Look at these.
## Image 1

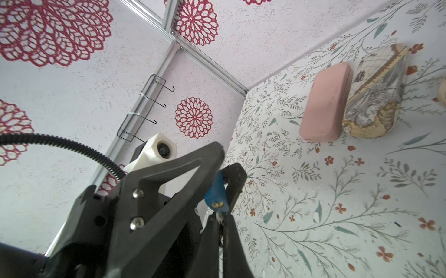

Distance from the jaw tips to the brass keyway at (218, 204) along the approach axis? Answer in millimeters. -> 6 millimeters
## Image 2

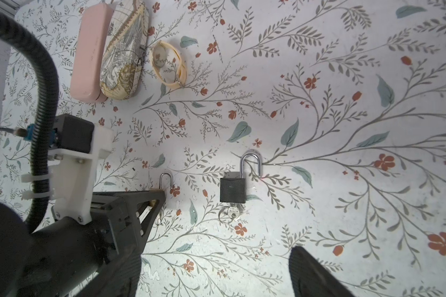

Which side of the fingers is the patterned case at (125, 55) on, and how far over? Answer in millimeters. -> Left 137 millimeters
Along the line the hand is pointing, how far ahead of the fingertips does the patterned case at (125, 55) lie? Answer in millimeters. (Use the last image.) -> 253 millimeters
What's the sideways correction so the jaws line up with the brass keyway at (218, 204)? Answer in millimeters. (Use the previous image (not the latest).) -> Left 1 millimeter
